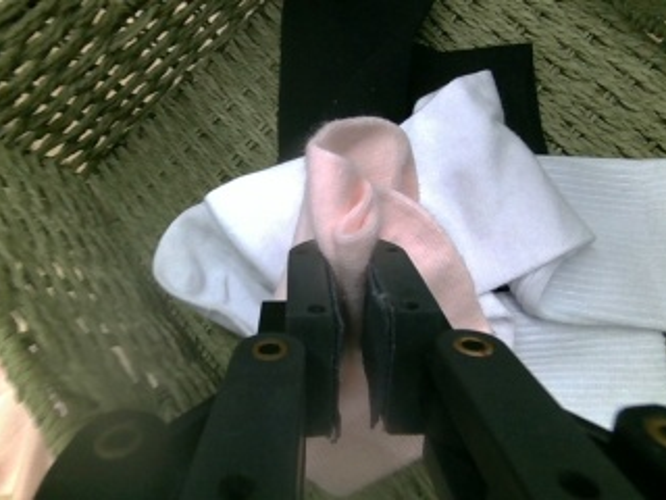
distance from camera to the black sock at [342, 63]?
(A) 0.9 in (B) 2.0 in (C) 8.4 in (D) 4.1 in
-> C
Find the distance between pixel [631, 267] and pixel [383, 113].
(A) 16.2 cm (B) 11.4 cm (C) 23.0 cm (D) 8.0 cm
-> B
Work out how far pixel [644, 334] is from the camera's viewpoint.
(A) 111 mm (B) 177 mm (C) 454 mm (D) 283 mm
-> B
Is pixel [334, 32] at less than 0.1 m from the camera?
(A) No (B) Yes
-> A
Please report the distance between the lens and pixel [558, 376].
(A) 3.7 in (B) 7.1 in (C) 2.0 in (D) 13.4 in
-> B
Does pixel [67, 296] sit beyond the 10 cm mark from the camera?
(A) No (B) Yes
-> B
